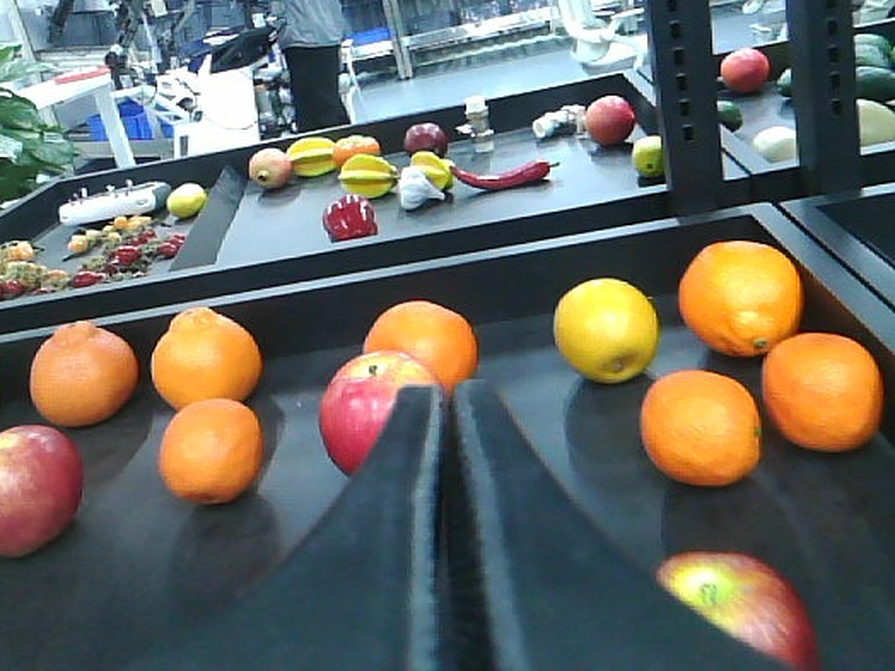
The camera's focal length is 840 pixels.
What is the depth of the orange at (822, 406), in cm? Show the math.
True size: about 7.4 cm
Endpoints: (822, 333), (822, 449)
Size in pixels = 449 - 333 = 116 px
Depth = focal length * true size / size in pixels = 840 * 7.4 / 116 = 53.6 cm
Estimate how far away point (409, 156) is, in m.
1.506
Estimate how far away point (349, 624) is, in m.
0.064
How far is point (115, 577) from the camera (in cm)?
58.9
